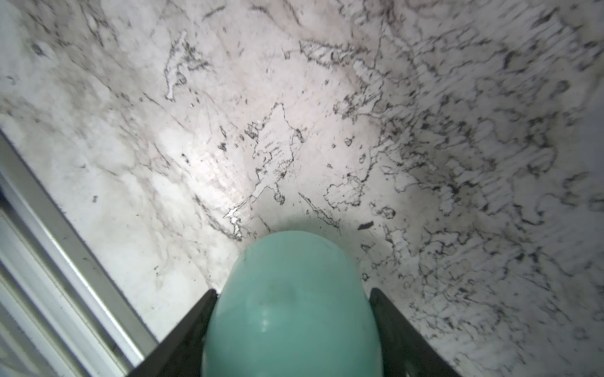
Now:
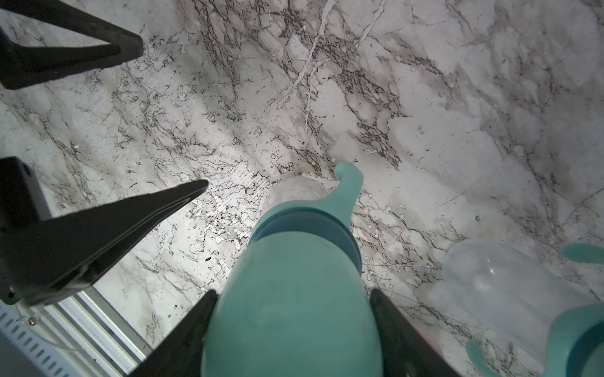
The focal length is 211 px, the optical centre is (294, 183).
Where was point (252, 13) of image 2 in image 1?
out of view
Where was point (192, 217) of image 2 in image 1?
[355, 114]
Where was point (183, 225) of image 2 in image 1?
[329, 131]
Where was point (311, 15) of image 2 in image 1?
out of view
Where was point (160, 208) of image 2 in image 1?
moved
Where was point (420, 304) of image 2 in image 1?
out of view
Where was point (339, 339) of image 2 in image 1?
moved
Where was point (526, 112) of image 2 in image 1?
out of view
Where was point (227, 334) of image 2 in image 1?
on the gripper
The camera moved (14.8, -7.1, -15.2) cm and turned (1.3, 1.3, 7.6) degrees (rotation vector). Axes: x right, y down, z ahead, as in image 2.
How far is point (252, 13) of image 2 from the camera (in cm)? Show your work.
Same point in image 1: out of view, so can't triangulate
Depth by eye ≈ 23.0 cm
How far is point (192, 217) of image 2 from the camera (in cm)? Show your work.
Same point in image 1: (355, 114)
Lens distortion: small
With the camera's turn undone = (355, 114) rotated by (-1.3, -1.3, -7.6) degrees = (340, 113)
Disparity in x = 340 − 192 = 148 px
Pixels from centre = 340 − 294 = 46 px
Depth = (focal length × move right − pixels from centre × move ahead) ÷ disparity = (211 × 14.8 − 46 × (-15.2)) ÷ 148 = (3122.8 − (-699.2)) ÷ 148 = 3822 ÷ 148 = 25.8 cm
